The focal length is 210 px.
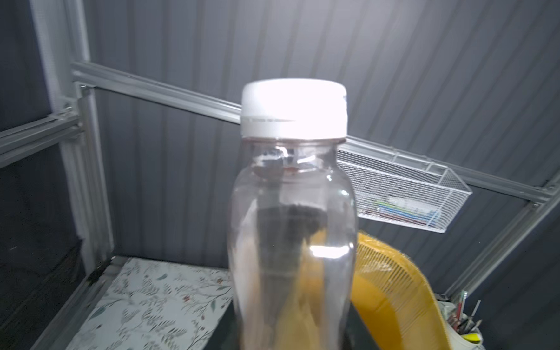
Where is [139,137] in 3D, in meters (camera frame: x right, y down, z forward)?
(-0.305, -0.076, 0.476)

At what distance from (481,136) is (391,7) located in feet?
1.24

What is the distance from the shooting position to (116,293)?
0.55 m

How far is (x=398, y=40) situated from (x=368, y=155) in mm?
223

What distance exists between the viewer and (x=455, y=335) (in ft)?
1.80

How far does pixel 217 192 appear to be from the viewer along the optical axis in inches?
21.79

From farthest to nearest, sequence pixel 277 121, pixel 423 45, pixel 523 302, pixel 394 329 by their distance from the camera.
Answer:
pixel 523 302 > pixel 394 329 > pixel 423 45 > pixel 277 121

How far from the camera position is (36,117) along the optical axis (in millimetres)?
372

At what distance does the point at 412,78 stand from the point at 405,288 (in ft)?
1.34

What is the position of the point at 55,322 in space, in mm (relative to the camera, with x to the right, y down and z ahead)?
(-509, 312, 516)

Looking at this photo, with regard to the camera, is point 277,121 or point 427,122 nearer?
point 277,121

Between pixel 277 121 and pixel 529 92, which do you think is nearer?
pixel 277 121

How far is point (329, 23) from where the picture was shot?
1.248 feet

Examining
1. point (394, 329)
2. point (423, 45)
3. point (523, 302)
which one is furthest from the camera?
point (523, 302)

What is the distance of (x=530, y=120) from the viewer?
0.49 metres

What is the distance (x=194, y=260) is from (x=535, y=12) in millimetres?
962

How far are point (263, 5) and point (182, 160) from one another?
1.126ft

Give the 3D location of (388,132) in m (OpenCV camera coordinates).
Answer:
(0.256, -0.094, 0.490)

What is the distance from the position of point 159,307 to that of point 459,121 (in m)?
0.83

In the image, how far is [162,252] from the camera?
0.65m

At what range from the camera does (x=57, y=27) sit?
1.162ft

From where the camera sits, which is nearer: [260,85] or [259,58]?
[260,85]

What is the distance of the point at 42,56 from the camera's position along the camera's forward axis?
1.178 feet
